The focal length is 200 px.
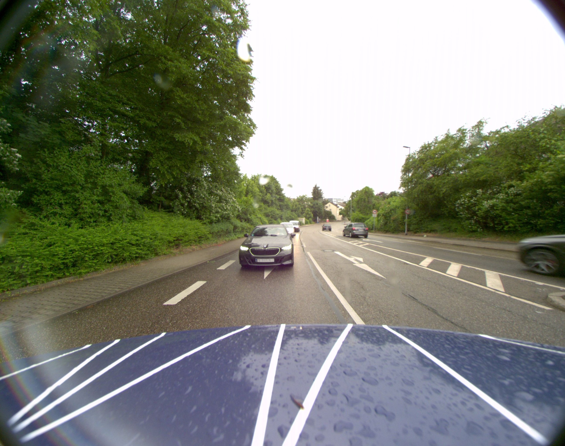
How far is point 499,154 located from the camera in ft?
51.3

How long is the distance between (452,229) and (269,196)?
115ft

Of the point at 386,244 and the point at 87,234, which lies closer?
the point at 87,234

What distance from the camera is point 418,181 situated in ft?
62.1

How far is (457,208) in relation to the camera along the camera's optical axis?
53.0 ft

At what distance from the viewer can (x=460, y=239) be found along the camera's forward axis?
52.8 ft

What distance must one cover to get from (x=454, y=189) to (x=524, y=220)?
5.28 meters

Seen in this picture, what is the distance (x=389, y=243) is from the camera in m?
15.3

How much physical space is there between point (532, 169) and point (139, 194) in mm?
21896

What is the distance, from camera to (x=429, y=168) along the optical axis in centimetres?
1799

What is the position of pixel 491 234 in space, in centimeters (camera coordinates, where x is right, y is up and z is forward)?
(1507, -66, 1439)

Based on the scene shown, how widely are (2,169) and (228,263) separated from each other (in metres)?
7.11

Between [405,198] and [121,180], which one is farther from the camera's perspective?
[405,198]

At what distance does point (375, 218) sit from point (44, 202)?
123 feet

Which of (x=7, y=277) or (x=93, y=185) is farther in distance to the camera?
(x=93, y=185)

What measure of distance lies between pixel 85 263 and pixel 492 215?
2125cm

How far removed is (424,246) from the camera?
1403 cm

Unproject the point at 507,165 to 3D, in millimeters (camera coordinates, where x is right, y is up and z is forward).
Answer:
(13781, 3673, 12224)

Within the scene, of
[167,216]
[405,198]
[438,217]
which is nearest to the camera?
[167,216]

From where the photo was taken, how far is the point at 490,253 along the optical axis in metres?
10.5

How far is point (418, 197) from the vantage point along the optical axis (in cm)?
1877

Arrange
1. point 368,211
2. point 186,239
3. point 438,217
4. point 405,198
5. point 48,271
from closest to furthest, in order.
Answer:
point 48,271, point 186,239, point 438,217, point 405,198, point 368,211

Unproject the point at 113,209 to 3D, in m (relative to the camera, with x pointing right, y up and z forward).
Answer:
(-5.76, 0.52, 6.71)
